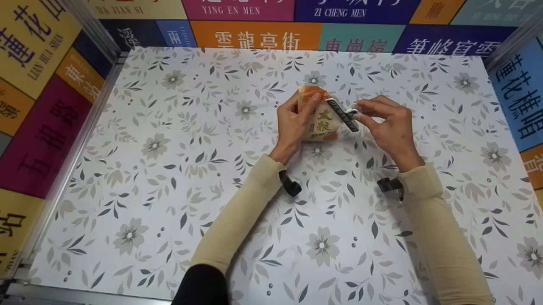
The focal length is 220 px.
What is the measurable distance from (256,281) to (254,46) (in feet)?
2.12

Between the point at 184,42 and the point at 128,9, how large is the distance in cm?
16.1

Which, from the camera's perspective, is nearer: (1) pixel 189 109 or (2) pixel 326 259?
(2) pixel 326 259

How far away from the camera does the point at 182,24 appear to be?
2.180 ft

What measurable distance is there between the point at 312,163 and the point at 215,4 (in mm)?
498

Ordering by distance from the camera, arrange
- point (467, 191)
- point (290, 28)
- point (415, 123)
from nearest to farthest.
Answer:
point (467, 191) → point (415, 123) → point (290, 28)

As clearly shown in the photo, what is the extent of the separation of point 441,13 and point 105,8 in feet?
2.96

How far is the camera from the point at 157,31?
27.00 inches

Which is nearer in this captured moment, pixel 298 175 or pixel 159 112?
pixel 298 175

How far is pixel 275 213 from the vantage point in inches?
19.64

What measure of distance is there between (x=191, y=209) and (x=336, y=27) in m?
0.62

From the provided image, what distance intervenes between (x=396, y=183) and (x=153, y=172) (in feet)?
1.78

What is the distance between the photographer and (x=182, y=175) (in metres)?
0.55

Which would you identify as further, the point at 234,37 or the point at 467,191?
the point at 234,37

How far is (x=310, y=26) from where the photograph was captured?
24.76 inches

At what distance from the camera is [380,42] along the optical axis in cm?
65.4

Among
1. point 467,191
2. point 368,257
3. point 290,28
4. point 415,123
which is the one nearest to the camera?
point 368,257

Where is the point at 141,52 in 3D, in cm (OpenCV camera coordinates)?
(-40.2, -33.5, 72.4)

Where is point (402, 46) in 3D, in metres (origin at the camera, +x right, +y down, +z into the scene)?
(0.401, -0.322, 0.659)

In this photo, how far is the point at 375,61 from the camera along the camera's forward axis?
26.32 inches

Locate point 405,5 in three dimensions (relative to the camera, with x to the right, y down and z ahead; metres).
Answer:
(0.349, -0.377, 0.561)

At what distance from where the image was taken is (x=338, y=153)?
55.3cm

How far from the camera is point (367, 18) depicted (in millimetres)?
598
